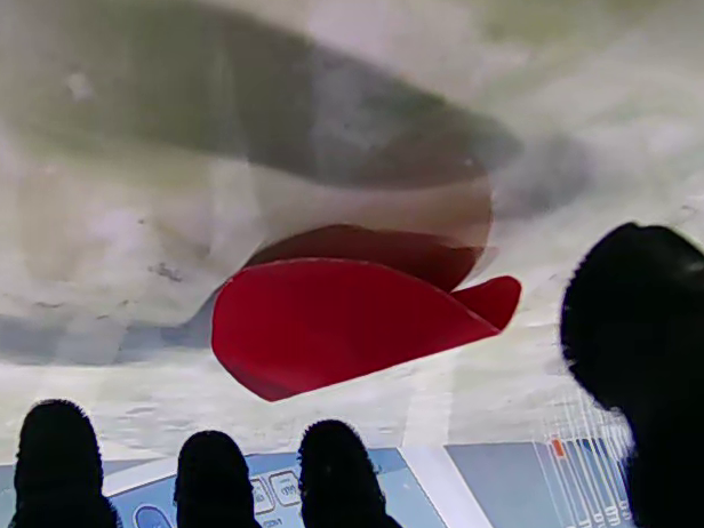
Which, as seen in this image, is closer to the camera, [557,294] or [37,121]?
[37,121]

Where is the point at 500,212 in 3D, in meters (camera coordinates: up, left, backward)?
(0.011, -0.030, -0.140)

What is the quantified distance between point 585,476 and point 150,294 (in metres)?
0.817

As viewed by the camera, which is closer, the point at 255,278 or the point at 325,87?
the point at 325,87

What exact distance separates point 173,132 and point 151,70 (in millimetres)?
13

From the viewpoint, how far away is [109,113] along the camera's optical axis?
82 millimetres

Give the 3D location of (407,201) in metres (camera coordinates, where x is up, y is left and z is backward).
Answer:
(0.012, -0.010, -0.127)

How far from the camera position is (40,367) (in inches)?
7.03

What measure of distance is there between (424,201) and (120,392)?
0.494ft

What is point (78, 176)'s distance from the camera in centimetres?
9.4

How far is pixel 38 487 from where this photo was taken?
105mm

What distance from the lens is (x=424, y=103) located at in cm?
9.8

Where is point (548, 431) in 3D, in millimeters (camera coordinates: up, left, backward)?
(-165, -186, -651)

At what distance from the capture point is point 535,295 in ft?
0.666

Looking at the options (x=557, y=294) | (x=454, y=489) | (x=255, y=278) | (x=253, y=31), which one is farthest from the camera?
(x=454, y=489)

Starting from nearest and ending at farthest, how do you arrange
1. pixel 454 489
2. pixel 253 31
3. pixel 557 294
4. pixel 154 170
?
pixel 253 31, pixel 154 170, pixel 557 294, pixel 454 489

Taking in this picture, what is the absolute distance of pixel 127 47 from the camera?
7.3 cm

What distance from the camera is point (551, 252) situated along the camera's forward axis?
169 mm

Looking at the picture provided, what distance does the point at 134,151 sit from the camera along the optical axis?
0.091m

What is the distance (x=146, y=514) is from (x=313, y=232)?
0.368 meters

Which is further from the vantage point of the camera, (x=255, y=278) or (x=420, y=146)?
(x=255, y=278)

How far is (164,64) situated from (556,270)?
0.134m

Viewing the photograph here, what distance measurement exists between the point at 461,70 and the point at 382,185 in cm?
3.0
